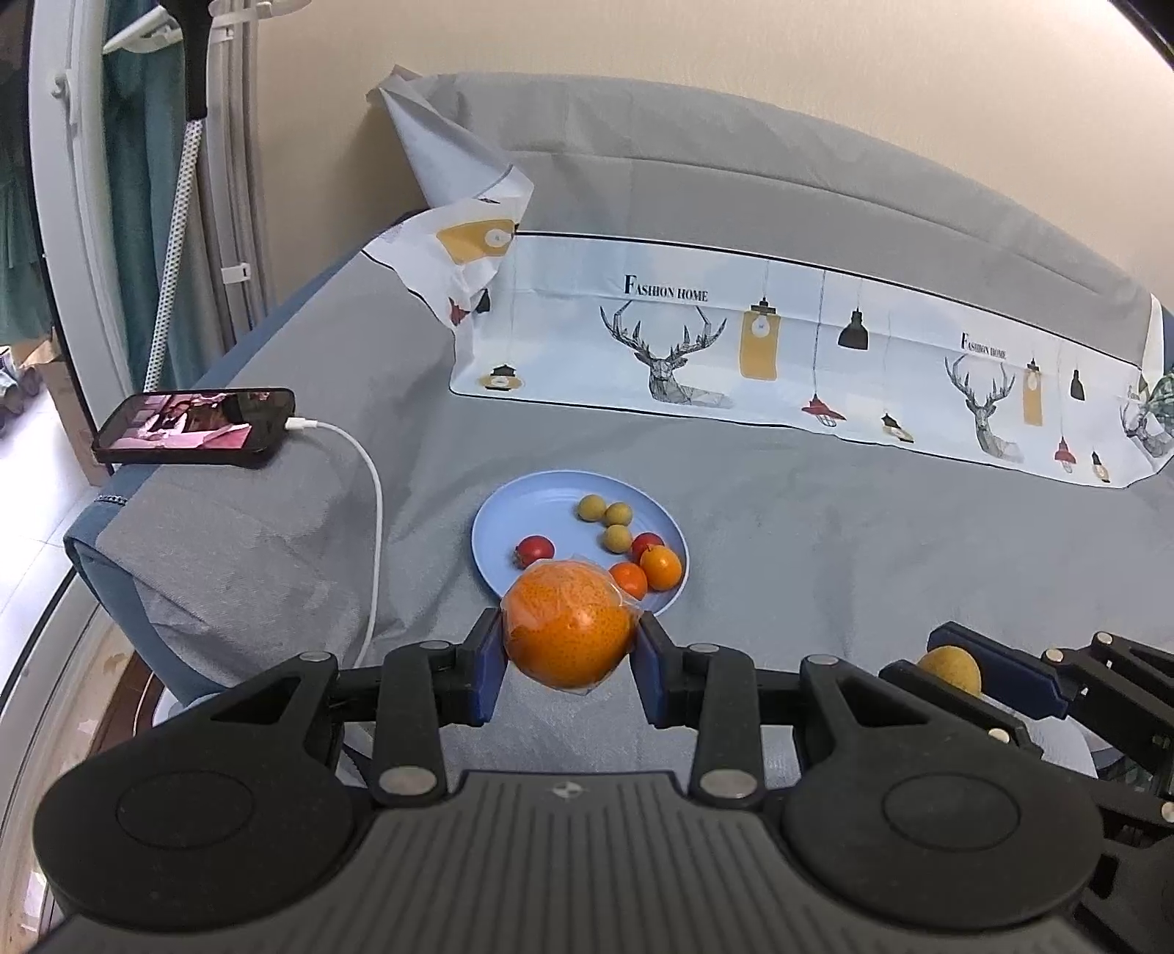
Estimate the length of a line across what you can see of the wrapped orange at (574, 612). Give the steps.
Real size: about 3.3 cm
Endpoints: (524, 674), (608, 573)
Apparent size = sqrt((608 - 524)^2 + (674 - 573)^2) = 131 px
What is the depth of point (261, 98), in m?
0.708
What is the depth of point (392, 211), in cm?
86.5
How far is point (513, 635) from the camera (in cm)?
12.8
